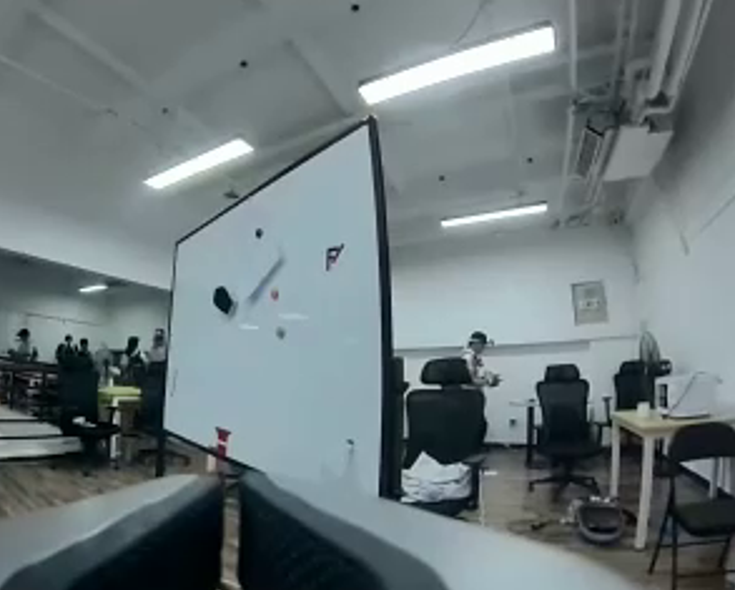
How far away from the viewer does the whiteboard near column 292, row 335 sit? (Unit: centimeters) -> 100 cm.
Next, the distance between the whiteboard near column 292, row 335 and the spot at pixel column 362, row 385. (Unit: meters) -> 0.27 m.
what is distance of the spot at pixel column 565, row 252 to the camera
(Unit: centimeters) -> 554 cm.
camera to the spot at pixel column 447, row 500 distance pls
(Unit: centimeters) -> 209 cm.
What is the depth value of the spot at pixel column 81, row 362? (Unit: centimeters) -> 332 cm.
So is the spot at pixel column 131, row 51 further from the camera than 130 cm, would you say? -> Yes.
